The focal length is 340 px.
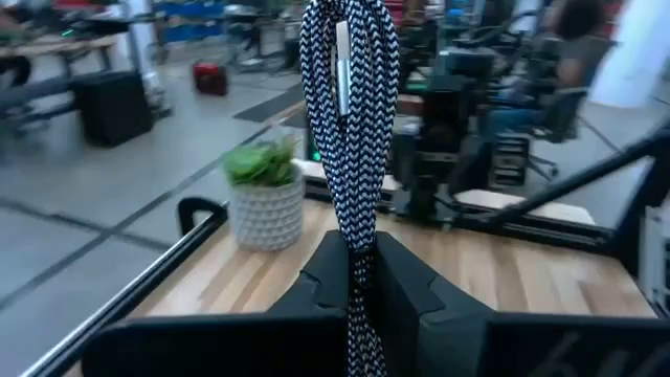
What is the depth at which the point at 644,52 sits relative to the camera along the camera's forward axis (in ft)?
12.054

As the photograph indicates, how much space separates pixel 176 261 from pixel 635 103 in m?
5.218

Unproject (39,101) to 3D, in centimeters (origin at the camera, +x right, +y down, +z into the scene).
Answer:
(-274.5, -82.7, 308.7)

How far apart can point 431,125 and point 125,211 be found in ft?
7.139

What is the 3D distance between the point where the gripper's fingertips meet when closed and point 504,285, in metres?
0.527

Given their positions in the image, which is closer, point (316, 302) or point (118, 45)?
point (316, 302)

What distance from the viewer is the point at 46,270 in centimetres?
165.5

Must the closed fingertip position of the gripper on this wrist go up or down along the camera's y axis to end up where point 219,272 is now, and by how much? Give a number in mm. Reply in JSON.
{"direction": "down", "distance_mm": 113}

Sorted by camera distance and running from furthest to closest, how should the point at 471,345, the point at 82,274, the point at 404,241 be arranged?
the point at 82,274 > the point at 404,241 > the point at 471,345

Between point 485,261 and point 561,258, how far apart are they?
0.150 meters

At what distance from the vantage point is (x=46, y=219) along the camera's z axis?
2021mm

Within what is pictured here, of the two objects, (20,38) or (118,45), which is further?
(118,45)

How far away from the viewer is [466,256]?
24.02 inches

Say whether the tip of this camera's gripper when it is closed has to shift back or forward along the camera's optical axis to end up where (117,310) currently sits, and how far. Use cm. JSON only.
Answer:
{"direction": "forward", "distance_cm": 34.3}

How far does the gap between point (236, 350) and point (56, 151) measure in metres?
3.689

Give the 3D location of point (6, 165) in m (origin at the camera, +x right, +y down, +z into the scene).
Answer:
(-2.539, -0.191, 2.577)

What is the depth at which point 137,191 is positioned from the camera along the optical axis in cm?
234.2

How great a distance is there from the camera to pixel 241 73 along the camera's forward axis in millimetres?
5302

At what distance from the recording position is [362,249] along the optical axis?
92 millimetres

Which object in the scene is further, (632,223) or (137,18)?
(137,18)

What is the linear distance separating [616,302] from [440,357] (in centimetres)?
65.5

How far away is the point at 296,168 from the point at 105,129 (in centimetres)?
298.6

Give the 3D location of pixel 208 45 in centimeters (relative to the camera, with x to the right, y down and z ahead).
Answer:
(-192.9, -218.0, 505.4)

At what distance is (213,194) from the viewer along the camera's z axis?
7.727ft

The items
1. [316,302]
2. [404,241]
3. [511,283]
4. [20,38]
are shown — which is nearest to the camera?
[316,302]

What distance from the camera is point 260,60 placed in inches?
208.74

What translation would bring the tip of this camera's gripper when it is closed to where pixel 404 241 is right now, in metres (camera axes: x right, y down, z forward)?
(0.116, 0.076, 0.530)
